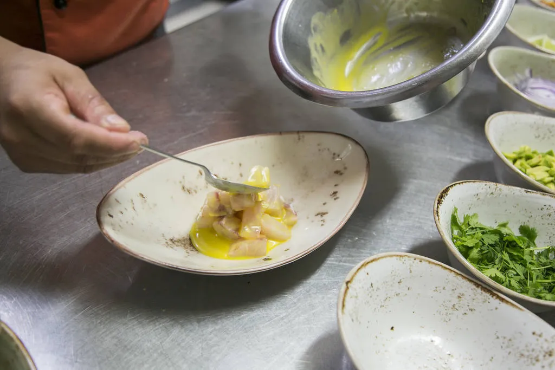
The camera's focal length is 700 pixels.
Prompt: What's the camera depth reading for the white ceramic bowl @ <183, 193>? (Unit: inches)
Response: 24.6

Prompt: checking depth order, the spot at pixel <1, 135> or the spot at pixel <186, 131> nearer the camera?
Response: spot at pixel <1, 135>

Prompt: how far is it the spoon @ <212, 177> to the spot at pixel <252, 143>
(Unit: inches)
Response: 2.9

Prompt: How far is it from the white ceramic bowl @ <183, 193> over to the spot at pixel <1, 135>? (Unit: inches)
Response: 6.4

